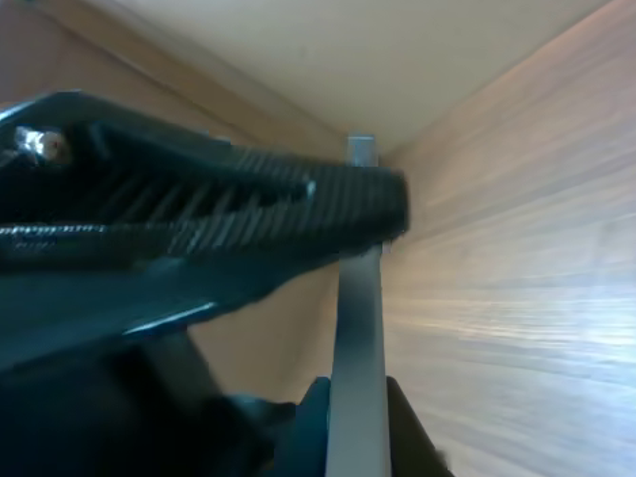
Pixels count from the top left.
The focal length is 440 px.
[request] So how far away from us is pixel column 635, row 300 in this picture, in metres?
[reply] 0.26 metres
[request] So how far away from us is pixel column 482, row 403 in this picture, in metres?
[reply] 0.34 metres
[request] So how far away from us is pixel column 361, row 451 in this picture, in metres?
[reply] 0.06 metres
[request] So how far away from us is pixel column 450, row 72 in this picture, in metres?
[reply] 0.64 metres
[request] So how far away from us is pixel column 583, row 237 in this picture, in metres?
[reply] 0.32 metres
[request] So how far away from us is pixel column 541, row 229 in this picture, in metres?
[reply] 0.37 metres
